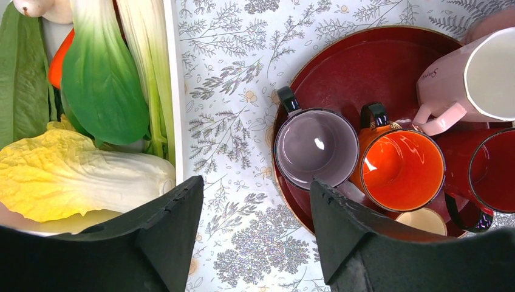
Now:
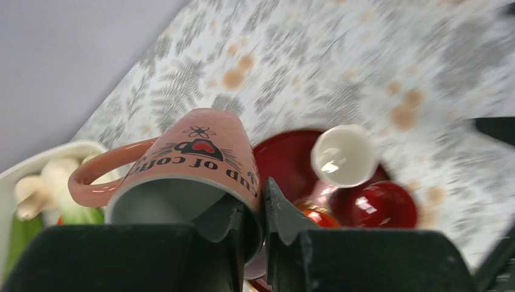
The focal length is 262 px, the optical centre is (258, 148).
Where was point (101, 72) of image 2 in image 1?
out of view
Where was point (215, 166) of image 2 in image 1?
moved
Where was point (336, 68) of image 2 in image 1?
out of view
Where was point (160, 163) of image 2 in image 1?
moved
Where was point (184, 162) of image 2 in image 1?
moved
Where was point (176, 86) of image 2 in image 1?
out of view
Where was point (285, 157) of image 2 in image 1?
[383, 65]
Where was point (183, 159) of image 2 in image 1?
moved
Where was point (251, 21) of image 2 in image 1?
out of view
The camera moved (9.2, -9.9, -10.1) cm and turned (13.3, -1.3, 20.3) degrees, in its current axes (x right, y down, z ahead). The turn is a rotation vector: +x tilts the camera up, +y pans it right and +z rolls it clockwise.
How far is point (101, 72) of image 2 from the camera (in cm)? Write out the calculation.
In image 1: out of view, so can't triangulate
Depth ~ 48.3 cm
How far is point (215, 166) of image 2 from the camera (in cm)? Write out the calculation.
In image 1: it moved, so can't triangulate
Depth ~ 10.5 cm
